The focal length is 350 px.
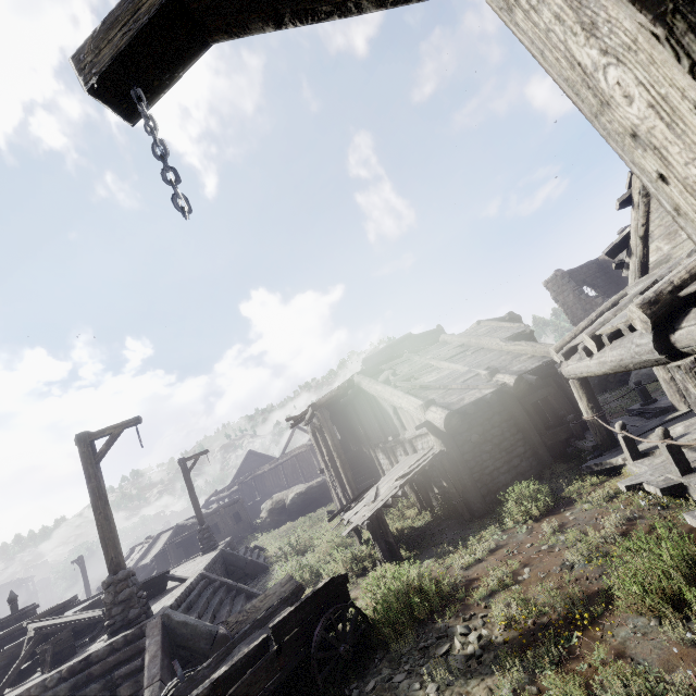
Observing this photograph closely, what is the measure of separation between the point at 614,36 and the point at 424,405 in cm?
992

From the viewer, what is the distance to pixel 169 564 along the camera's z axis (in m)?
28.3

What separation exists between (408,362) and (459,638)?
425 inches

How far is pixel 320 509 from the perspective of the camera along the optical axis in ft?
83.3

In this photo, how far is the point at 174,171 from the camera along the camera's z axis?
1205 millimetres

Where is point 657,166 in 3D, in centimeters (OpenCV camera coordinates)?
(67, -39, 75)

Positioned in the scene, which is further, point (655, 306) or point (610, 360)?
point (610, 360)

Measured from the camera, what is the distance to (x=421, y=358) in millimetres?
14781

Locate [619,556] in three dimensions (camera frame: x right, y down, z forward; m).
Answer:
(3.89, 2.99, 4.99)

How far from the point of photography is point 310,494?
2686 cm

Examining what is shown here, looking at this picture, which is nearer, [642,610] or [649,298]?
[642,610]

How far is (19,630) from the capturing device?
1033 centimetres

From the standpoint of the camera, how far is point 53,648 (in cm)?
806

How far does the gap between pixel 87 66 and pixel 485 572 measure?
26.0ft

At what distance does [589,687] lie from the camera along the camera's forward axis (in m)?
3.35

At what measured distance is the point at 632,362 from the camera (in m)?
5.52

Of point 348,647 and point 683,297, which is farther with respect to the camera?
point 348,647

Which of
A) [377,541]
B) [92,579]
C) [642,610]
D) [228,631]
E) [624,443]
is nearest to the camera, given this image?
[642,610]

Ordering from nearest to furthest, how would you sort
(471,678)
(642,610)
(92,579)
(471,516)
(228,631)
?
(642,610), (471,678), (228,631), (471,516), (92,579)

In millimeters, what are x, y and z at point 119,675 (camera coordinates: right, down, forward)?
(-4368, 6257, 6641)

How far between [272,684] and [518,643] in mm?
3392

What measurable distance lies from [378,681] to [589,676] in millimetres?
2769

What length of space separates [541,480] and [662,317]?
6.51m
